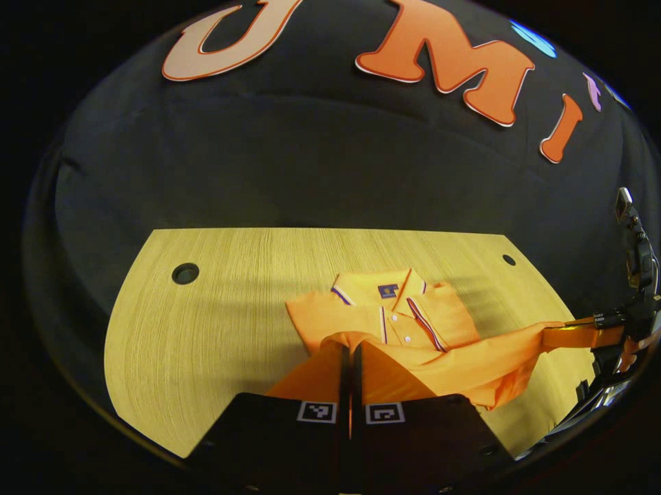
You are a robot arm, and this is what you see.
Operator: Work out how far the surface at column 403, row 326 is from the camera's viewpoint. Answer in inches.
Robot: 13.1 in
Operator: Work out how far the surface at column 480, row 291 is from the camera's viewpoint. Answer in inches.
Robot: 16.2 in
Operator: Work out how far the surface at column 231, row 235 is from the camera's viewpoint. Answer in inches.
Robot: 18.5 in
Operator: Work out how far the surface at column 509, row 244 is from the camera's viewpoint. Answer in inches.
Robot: 23.8 in
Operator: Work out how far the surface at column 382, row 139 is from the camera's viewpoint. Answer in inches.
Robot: 13.8 in
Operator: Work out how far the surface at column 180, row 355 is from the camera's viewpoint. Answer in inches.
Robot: 9.3 in
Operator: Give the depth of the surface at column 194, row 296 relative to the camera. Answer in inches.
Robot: 13.0 in
